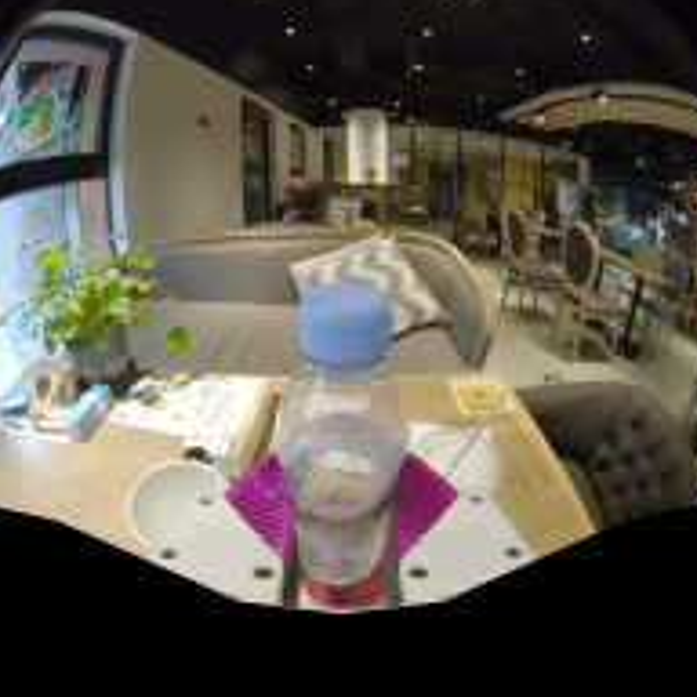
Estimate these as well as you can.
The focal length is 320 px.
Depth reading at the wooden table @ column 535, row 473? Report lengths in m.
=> Estimated at 0.35 meters.
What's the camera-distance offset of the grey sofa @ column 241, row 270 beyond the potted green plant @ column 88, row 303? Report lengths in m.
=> Roughly 1.00 meters.
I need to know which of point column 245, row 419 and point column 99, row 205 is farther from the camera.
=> It would be point column 99, row 205.
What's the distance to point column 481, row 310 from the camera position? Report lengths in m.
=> 0.97 meters.
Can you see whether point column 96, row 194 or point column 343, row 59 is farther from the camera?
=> point column 343, row 59
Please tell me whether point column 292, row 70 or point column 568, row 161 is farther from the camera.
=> Point column 568, row 161, I'd say.
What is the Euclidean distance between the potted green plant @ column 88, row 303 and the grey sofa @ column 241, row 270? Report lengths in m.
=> I'd say 1.04 meters.
